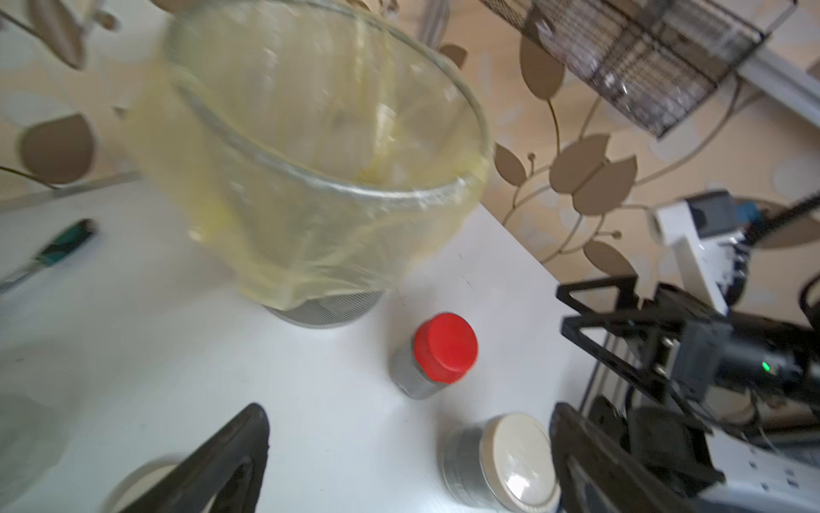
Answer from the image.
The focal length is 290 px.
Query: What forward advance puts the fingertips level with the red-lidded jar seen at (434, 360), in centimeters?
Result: about 16.0 cm
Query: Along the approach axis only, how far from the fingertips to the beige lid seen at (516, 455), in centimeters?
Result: about 10.4 cm
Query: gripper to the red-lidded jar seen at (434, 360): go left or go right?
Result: right
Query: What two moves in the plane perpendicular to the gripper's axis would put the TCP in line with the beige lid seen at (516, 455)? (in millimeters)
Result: 104 mm right, then 198 mm down
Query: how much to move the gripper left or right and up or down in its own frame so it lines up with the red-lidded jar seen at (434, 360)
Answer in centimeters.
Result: 2.6 cm right, then 13.9 cm down
